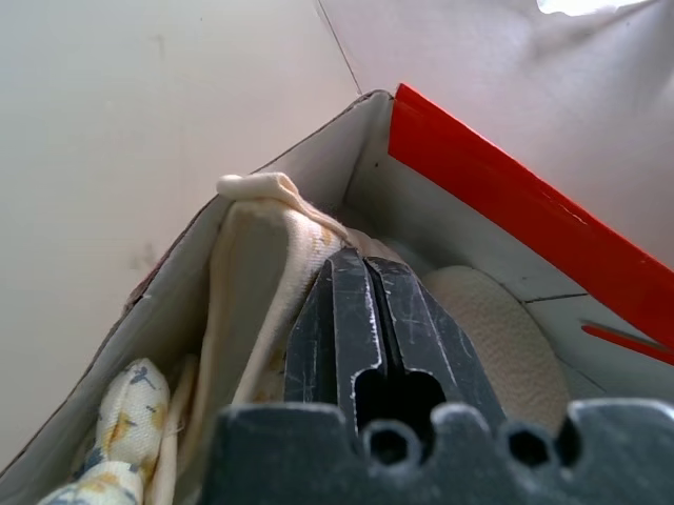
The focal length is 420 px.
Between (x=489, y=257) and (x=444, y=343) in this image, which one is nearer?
(x=444, y=343)

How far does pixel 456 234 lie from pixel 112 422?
0.094 metres

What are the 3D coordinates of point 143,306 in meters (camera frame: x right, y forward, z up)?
(-0.042, 0.092, -0.012)

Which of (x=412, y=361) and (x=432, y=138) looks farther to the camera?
(x=432, y=138)

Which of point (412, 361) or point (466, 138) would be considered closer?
point (412, 361)

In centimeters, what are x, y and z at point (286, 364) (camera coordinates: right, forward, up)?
(-0.7, 6.4, -1.7)

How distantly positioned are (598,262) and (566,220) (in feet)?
0.044

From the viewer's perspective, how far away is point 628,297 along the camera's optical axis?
9.7 centimetres

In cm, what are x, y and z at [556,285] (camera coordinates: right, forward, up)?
(5.7, 10.5, -0.9)

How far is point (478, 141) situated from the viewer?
0.090 meters

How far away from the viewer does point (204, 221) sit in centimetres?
9.3

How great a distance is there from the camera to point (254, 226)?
0.090m

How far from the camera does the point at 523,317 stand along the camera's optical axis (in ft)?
0.399

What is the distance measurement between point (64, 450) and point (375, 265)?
83 mm

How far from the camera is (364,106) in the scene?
95mm

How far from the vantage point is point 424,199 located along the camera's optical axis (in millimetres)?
112

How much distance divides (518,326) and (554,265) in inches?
1.10

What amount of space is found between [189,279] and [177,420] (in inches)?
1.27

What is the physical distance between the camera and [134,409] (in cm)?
8.6

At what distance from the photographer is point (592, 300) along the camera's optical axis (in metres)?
0.101

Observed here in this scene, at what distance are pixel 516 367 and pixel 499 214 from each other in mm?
48
